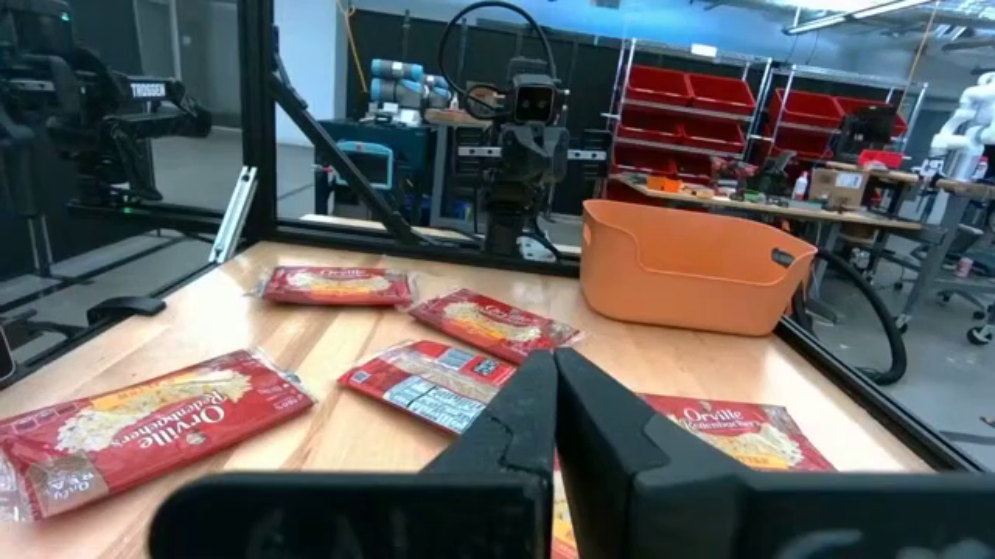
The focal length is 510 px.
How much should the hand move up or down, in its own frame, to line up with the red popcorn bag @ x=90, y=444 (centimeters)? Tell me briefly. 13.8 centimeters down in the tool frame.
Is the red popcorn bag @ x=90, y=444 left or right of the robot hand? Answer in a sentence. I'd say left.
Tell me how much farther the gripper must advance to line up with the red popcorn bag @ x=90, y=444. I need it in centimeters. Tell me briefly. Something like 14.5 centimeters.
